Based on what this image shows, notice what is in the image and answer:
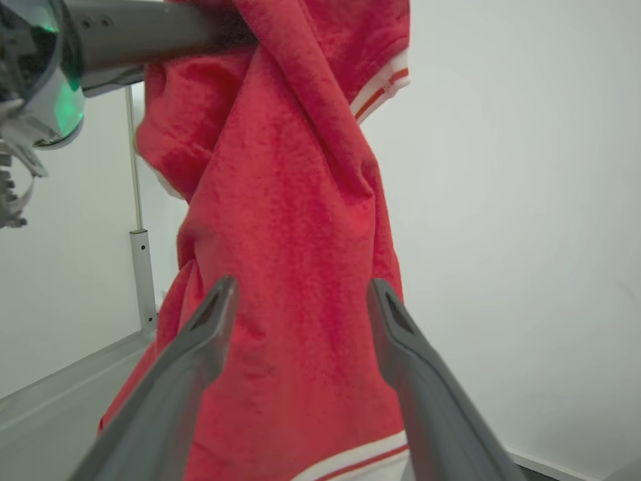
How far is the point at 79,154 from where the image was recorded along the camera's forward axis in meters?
0.702

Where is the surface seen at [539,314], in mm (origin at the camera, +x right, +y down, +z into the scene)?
(377, 127, 559)

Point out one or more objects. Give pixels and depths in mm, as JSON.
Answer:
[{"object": "hanging cloth", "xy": [281, 201], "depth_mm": 138}]

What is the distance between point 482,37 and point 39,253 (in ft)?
3.038

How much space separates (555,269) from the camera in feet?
1.764

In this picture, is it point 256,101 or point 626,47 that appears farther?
point 626,47

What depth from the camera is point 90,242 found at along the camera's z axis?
2.432 ft

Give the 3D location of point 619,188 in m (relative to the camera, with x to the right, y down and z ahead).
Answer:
(0.435, -0.076, 0.480)

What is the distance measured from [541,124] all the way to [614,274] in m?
0.257

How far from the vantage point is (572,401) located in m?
0.555

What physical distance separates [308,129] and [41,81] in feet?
0.375

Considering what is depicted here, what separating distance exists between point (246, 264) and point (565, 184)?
56.9 cm

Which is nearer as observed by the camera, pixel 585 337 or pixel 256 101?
pixel 256 101

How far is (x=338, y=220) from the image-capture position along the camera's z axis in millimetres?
141

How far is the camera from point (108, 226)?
77.7 cm

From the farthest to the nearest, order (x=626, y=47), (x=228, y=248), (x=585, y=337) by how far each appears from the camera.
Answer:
(x=585, y=337) > (x=626, y=47) > (x=228, y=248)

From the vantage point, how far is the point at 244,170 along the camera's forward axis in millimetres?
131

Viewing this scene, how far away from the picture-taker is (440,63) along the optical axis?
0.572m
